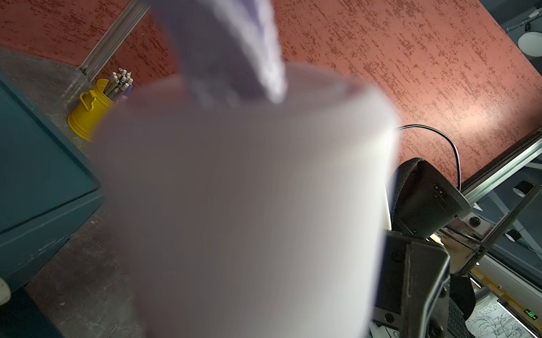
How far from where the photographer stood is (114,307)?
0.382 m

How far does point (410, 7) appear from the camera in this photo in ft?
1.988

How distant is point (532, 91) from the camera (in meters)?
0.600

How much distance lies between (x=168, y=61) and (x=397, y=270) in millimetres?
797

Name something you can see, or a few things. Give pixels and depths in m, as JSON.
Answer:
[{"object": "yellow pen pot", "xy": [88, 115], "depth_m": 0.519}]

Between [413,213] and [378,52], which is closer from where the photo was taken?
[413,213]

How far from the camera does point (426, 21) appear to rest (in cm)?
60.6

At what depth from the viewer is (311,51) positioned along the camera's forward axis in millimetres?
659

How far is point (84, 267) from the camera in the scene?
38.1 cm

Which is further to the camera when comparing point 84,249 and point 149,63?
point 149,63

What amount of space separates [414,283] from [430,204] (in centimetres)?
10.4

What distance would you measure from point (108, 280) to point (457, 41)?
3.063ft

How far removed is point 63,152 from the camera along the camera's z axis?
0.689ft

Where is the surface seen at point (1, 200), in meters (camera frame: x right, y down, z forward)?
(-0.174, 0.019, 0.153)

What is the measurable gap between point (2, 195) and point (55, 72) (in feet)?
2.089

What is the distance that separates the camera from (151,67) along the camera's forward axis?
737mm

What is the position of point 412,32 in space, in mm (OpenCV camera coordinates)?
(383, -347, 616)

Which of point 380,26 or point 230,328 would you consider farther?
point 380,26
